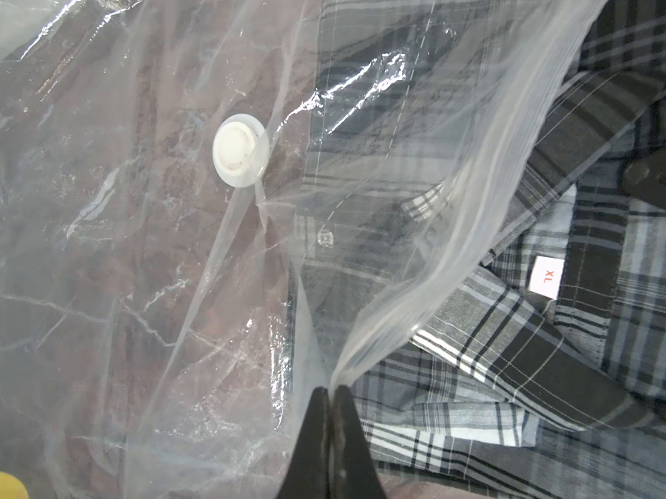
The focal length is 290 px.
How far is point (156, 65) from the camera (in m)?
0.269
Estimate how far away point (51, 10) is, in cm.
30.0
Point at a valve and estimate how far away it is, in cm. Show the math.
Location: (240, 150)
Endpoints: (230, 185), (251, 116)
Size in pixels = sqrt((251 - 230)^2 + (185 - 116)^2) = 72 px
True size: about 5.7 cm
Depth = focal length * true size / size in pixels = 290 * 5.7 / 72 = 23.0 cm
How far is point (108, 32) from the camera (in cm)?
28.3
